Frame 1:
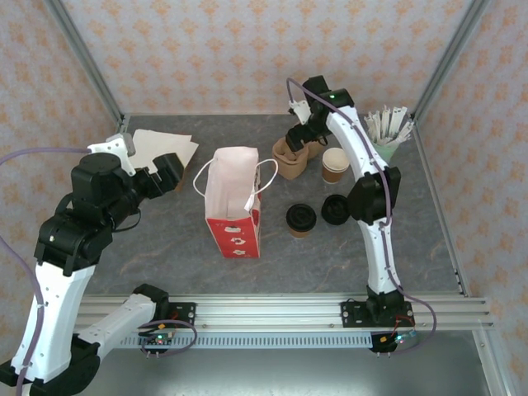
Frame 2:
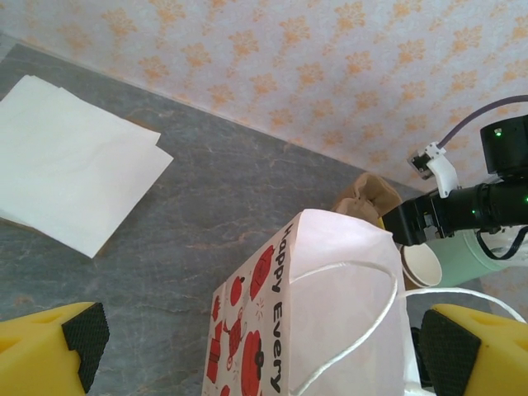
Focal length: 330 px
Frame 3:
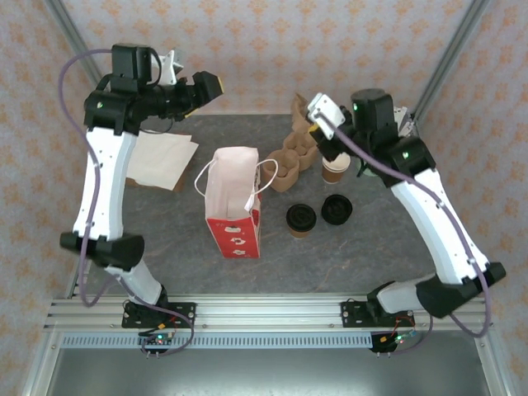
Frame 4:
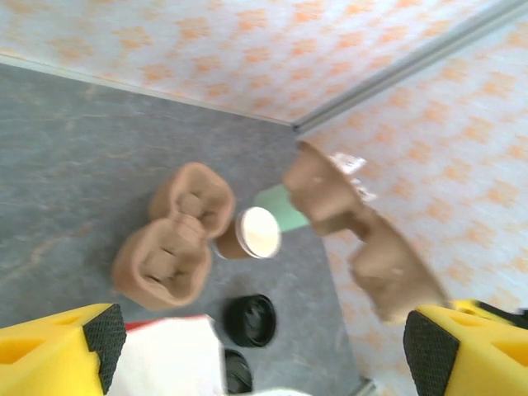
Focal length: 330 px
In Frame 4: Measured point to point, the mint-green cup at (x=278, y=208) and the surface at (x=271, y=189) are 60 mm apart.
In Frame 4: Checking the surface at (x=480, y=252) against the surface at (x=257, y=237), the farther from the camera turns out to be the surface at (x=480, y=252).
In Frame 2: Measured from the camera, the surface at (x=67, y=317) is 79 mm away.
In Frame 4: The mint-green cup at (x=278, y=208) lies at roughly 671 mm from the camera.
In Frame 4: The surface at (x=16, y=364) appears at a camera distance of 60 mm.
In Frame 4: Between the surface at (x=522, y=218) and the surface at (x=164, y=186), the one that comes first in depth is the surface at (x=164, y=186).
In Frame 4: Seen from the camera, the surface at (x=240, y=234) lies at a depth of 544 mm.
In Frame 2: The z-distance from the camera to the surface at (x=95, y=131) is 480 mm.
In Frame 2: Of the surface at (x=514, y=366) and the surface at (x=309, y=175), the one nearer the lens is the surface at (x=514, y=366).
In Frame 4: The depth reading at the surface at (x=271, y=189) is 712 mm.
